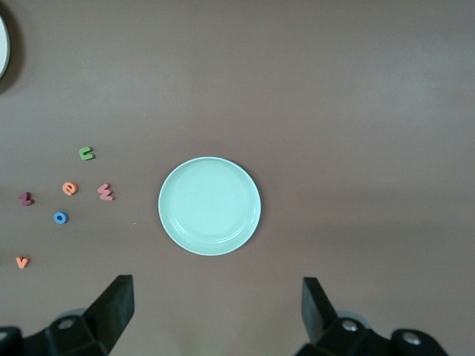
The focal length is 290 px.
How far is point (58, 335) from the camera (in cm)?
9.9
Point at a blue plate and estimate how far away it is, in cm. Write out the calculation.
Position in the image: (208, 198)
Edges: (158, 206), (260, 206)
Apparent size = 260 - 158 = 102 px
True size ≈ 20.0 cm
Depth = focal length * true size / apparent size = 290 * 20.0 / 102 = 56.9 cm
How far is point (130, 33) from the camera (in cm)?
52.8
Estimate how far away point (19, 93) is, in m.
0.556
